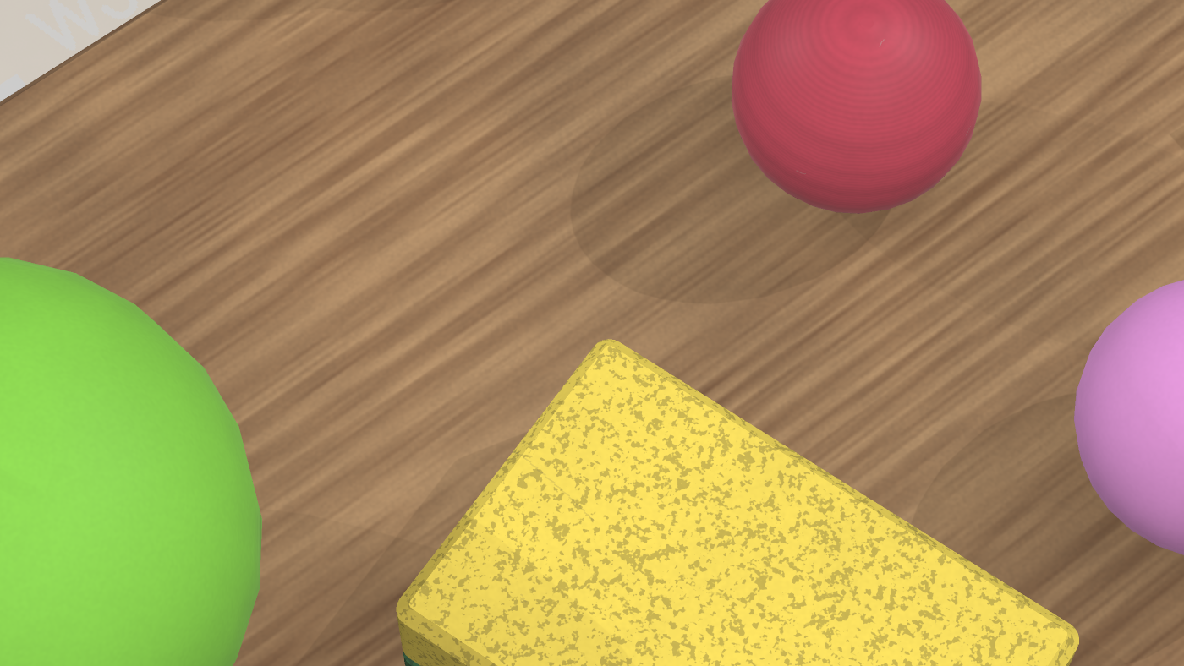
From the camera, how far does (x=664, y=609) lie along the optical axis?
1.397 ft

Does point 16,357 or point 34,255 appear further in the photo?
point 34,255

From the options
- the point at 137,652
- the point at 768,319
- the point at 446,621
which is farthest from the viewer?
the point at 768,319

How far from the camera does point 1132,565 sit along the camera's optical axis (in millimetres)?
456

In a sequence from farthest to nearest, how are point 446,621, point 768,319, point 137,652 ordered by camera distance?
point 768,319 → point 446,621 → point 137,652

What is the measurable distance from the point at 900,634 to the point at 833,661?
0.42 inches

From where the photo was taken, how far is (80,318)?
400 mm

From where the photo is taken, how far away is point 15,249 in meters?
0.48

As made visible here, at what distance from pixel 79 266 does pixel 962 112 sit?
0.14 metres

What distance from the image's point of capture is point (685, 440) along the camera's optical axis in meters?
0.44

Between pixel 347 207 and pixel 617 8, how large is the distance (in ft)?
0.19

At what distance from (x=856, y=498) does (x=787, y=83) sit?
0.07 metres

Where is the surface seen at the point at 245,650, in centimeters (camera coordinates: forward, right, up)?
(44.9, -5.3, -4.9)

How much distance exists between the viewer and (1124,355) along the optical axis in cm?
43.3

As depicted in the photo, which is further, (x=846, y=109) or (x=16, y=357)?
(x=846, y=109)

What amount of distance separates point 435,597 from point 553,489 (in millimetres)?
24

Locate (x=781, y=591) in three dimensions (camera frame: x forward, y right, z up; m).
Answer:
(0.427, 0.027, -0.038)

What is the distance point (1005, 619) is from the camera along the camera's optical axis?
1.396 feet

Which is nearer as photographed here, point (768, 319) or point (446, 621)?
point (446, 621)

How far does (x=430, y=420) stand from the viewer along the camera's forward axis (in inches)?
18.35

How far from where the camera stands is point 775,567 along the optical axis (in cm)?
42.9

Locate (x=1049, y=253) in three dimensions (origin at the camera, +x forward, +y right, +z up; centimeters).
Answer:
(48.0, 7.5, 1.3)

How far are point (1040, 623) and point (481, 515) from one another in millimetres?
83
